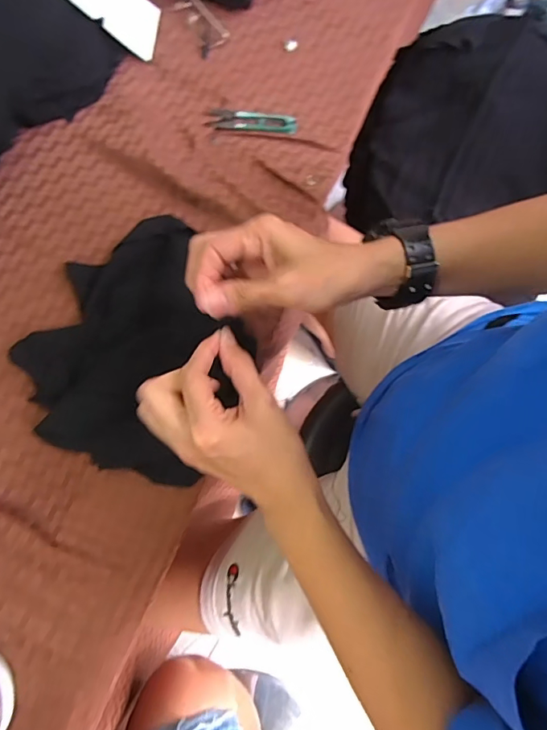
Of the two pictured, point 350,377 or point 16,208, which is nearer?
point 16,208

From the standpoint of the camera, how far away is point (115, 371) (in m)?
0.415

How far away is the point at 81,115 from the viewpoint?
1.618ft

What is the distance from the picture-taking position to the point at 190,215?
0.474 meters

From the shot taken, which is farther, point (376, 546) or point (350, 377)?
point (350, 377)

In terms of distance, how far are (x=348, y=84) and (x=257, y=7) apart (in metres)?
0.151

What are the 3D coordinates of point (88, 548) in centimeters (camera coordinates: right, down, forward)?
(-16.6, 16.1, 40.7)

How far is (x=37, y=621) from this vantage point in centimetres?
40.4

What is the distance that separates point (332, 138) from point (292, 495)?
395mm

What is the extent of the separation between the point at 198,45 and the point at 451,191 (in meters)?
0.370

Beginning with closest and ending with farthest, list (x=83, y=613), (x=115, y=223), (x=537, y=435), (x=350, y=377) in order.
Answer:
(x=537, y=435) → (x=83, y=613) → (x=115, y=223) → (x=350, y=377)

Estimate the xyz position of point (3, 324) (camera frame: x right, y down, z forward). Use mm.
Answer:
(-277, -43, 455)

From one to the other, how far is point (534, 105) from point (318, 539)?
2.147ft

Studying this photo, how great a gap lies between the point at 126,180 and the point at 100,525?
0.355 meters

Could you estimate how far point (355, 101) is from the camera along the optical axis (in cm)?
49.5

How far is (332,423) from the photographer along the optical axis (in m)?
0.634

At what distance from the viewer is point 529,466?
25.8 cm

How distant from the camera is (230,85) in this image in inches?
19.70

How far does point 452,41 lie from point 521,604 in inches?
29.00

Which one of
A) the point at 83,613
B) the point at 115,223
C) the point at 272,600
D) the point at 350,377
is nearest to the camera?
the point at 83,613

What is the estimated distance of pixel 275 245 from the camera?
307 mm

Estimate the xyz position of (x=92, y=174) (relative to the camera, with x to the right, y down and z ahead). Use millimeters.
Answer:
(-203, -214, 486)
